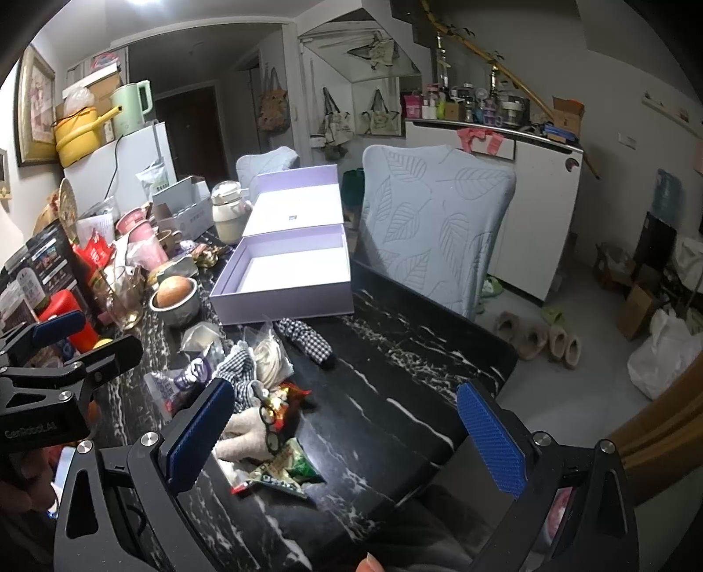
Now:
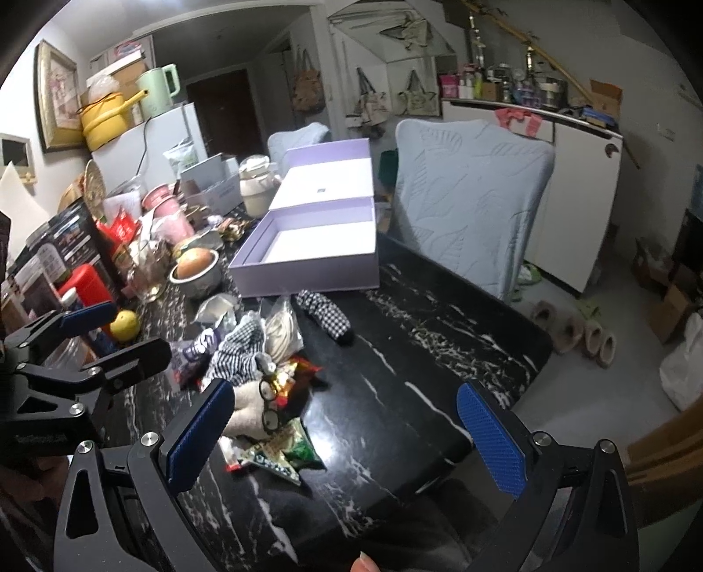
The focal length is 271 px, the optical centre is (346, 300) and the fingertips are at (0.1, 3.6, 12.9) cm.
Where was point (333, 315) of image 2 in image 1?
[316, 341]
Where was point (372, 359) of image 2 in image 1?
[354, 380]
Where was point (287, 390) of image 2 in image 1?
[282, 413]
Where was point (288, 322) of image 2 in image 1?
[275, 350]
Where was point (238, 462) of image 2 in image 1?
[245, 483]
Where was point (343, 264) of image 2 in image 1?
[320, 292]
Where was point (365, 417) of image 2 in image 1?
[354, 433]
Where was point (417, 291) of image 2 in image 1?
[390, 315]
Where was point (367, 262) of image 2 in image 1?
[343, 290]
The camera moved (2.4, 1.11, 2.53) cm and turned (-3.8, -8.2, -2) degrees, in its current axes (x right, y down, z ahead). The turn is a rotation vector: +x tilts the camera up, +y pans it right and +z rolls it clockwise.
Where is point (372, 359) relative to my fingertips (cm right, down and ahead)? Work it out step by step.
In image 1: (354, 380)
Lens distortion: small
With the camera's turn undone = (354, 380) rotated by (3.8, 8.2, 2) degrees = (390, 363)
Shift in x = 390 - 372 = 18 px
Pixels from centre = 390 - 346 = 44 px
Depth = (focal length * move right - pixels from centre * move ahead) / shift = (271 * 2.4 - 44 * 2.53) / 18 = (650.4 - 111.32) / 18 = 539.08 / 18 = 29.9 cm
Right of the camera = (x - centre x) * depth / focal length = (372 - 346) * 29.9 / 271 = 2.9 cm
Down from the camera = (y - centre y) * depth / focal length = (359 - 300) * 29.9 / 271 = 6.5 cm
From the fingertips = (right, down, depth) - fingertips = (2.9, 6.5, 29.9) - (0.1, 3.6, 12.9) = (2.8, 2.9, 17.0) cm
If I closed now, would that point be between the fingertips? no
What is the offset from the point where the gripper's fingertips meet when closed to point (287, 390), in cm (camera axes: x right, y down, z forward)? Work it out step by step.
In image 1: (282, 413)
Lens distortion: too large to triangulate
Depth ≈ 24.4 cm
Right of the camera ≈ -5.6 cm
Down from the camera ≈ 8.5 cm
From the fingertips = (right, down, depth) - fingertips = (-5.6, 8.5, 24.4) - (0.1, 3.6, 12.9) = (-5.7, 4.9, 11.5) cm
If I closed now, would that point be between the fingertips? no
